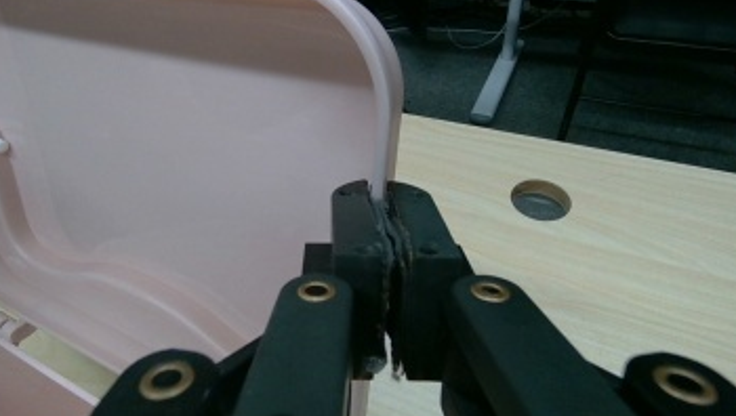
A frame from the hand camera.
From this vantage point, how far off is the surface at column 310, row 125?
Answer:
0.137 m
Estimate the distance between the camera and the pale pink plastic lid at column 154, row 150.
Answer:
0.175 m
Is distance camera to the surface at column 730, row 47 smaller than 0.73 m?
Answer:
no
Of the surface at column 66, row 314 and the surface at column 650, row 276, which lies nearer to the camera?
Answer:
the surface at column 66, row 314
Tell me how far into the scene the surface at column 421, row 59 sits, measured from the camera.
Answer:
1.769 m
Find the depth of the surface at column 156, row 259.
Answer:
0.199 m
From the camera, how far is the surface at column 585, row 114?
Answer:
1.486 m
